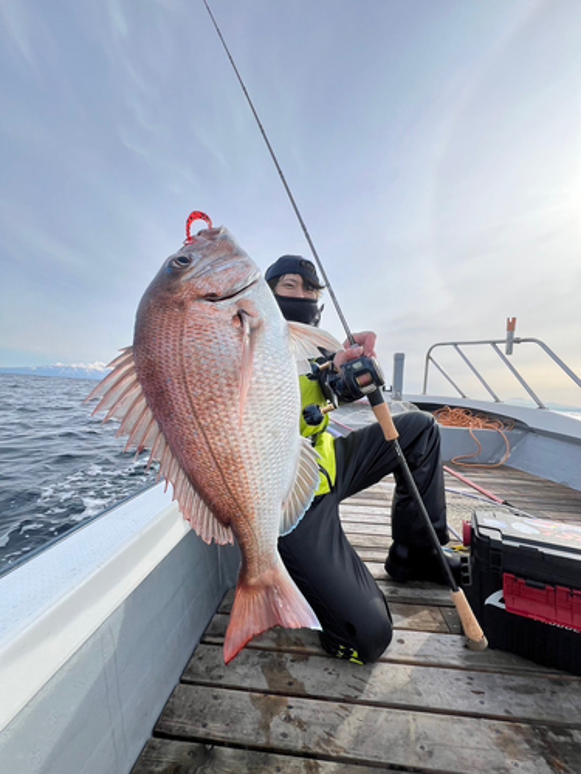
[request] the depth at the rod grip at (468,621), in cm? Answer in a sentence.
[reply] The estimated depth of the rod grip at (468,621) from the camera is 99.1 centimeters.
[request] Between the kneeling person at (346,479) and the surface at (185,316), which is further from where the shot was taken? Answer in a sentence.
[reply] In terms of distance to the camera, between the surface at (185,316) and the kneeling person at (346,479) the larger belongs to the kneeling person at (346,479).
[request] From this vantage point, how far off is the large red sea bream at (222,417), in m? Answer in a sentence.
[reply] The depth of the large red sea bream at (222,417) is 0.712 meters.
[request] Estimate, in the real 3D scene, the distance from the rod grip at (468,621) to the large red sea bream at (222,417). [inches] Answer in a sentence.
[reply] A string stretched from the rod grip at (468,621) to the large red sea bream at (222,417) would measure 29.7 inches.
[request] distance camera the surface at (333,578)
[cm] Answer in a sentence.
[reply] In camera coordinates, the surface at (333,578) has a depth of 105.0 centimeters.
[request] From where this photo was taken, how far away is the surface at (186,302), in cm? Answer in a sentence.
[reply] In camera coordinates, the surface at (186,302) has a depth of 72.9 centimeters.
